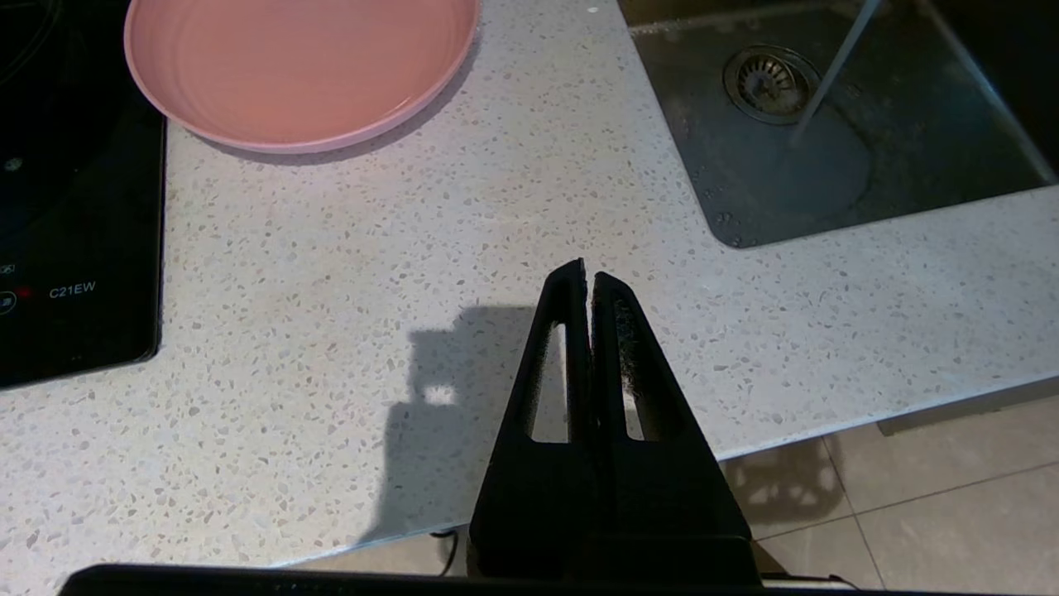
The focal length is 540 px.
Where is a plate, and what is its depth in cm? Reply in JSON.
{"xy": [298, 69], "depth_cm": 33.6}
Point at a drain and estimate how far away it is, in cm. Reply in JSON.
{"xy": [765, 75], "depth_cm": 64.2}
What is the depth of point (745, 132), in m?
0.610
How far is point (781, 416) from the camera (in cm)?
26.6
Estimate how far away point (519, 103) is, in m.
0.335
